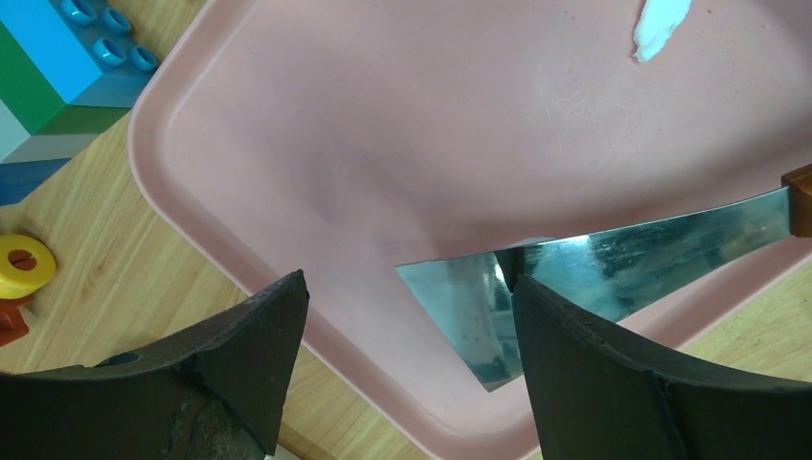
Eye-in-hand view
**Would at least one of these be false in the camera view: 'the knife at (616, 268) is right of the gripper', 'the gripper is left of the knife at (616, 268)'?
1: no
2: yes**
1

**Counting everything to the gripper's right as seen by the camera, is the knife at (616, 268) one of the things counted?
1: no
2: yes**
2

